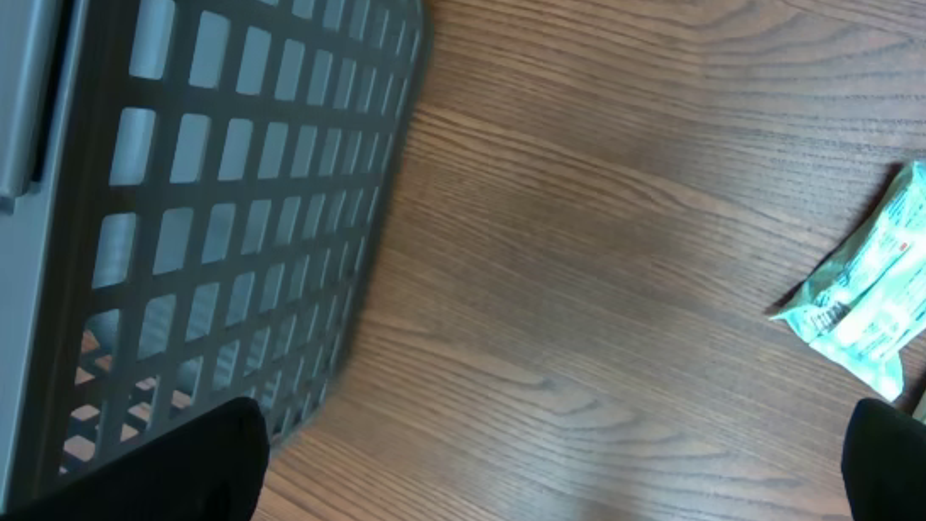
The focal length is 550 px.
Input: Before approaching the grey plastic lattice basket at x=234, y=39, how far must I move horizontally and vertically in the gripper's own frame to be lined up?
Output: left by 11.3 centimeters, up by 4.9 centimeters
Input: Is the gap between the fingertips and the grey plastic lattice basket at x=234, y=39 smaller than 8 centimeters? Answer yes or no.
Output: no
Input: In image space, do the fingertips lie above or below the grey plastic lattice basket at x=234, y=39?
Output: below
